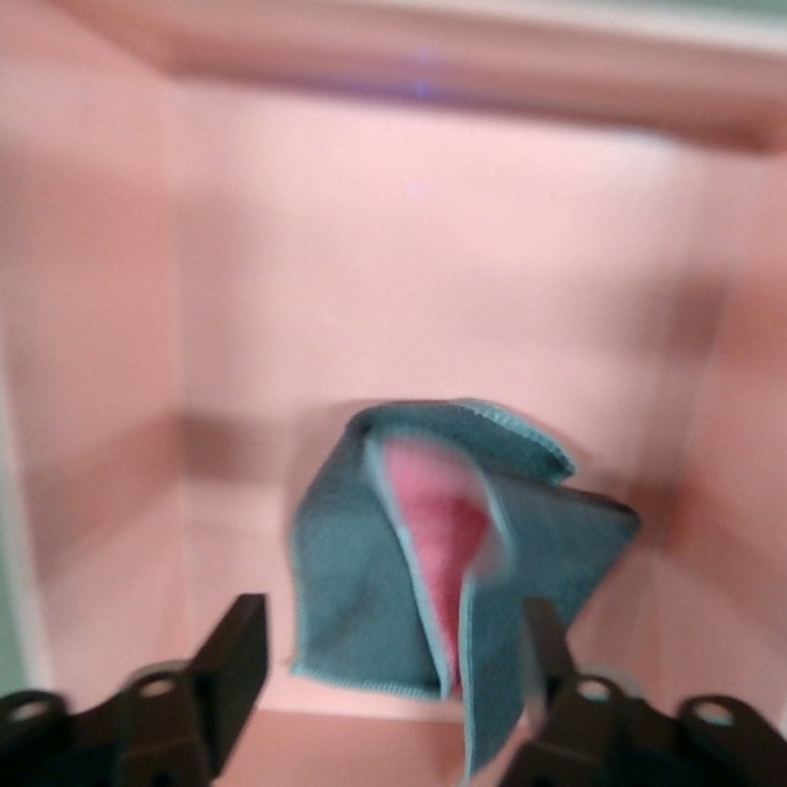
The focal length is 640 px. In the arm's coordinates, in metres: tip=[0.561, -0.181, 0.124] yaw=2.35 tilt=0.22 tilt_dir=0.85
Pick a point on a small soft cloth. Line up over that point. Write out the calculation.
Small soft cloth: at (438, 517)
Where the gripper would land: (406, 473)
Gap right in the picture ≈ 0.012 m
Gap up in the picture ≈ -0.016 m
Picture right, in the arm's axes = (cos(yaw), sin(yaw)) = (cos(2.35), sin(2.35)) = (-0.703, 0.711)
Picture up, in the arm's axes = (-sin(yaw), cos(yaw)) = (-0.711, -0.703)
Move = gap right × picture right + gap up × picture up = 0.012 × (-0.703, 0.711) + (-0.016) × (-0.711, -0.703) = (0.003, 0.020) m
Goal = tip + move = (0.561, -0.181) + (0.003, 0.020) = (0.564, -0.161) m
Length of the move = √(0.003² + 0.020²) = 0.02022 m
Lined up already (within 0.02 m)? 0.02022 ≥ 0.02, so no
